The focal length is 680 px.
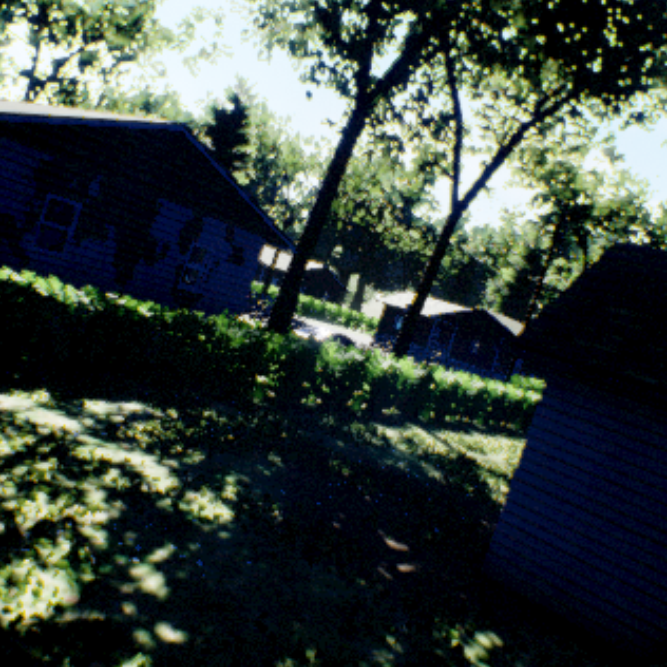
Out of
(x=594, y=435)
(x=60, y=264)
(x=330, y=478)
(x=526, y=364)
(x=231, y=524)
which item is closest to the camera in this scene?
(x=231, y=524)

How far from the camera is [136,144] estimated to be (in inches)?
758

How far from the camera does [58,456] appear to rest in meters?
9.12

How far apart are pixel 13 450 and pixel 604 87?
2270 centimetres

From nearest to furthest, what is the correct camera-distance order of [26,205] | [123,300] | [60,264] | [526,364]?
[123,300] → [26,205] → [60,264] → [526,364]

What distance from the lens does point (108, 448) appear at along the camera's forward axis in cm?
1029

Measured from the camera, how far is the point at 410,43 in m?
24.8

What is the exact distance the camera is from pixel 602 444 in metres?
9.51

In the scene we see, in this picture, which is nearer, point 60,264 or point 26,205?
point 26,205

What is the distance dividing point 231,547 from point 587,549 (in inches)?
193

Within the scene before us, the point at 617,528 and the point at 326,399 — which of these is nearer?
the point at 617,528

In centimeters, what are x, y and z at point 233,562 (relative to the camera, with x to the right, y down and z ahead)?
(-116, 263, 781)

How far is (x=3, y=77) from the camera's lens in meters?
61.7

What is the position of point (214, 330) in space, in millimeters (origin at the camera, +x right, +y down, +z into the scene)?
(-2903, -79, 16332)

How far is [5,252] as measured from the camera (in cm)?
1737

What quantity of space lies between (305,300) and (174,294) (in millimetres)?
57610

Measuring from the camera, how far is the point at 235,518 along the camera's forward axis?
916 centimetres

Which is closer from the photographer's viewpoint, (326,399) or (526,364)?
(326,399)

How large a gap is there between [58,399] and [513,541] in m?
7.94

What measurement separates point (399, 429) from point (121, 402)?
10.0 metres

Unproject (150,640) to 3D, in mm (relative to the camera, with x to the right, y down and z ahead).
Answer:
(-1559, 2613, 5784)

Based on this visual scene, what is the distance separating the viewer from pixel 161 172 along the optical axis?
20.1 m

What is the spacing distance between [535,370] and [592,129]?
4056 cm
